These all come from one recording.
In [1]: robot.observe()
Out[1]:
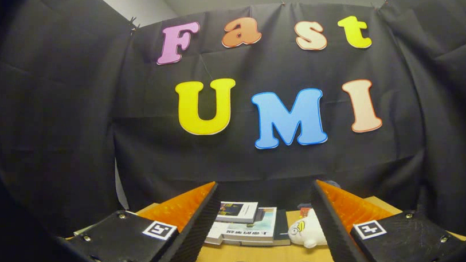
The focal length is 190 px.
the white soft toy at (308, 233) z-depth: 0.440 m.
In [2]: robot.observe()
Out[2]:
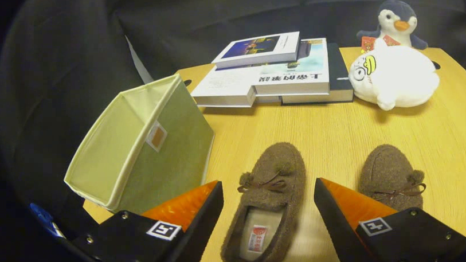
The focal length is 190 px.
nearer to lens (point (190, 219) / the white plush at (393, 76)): Point (190, 219).
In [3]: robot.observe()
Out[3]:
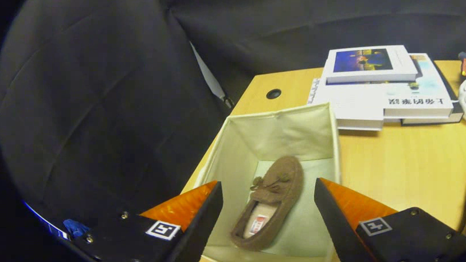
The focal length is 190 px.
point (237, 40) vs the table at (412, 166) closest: The table at (412, 166).
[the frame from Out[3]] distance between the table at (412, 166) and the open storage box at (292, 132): 0.261 m.
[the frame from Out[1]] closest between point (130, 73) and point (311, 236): Point (311, 236).
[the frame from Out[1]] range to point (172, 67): 1.038 m.
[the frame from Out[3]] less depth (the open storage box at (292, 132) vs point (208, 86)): The open storage box at (292, 132).
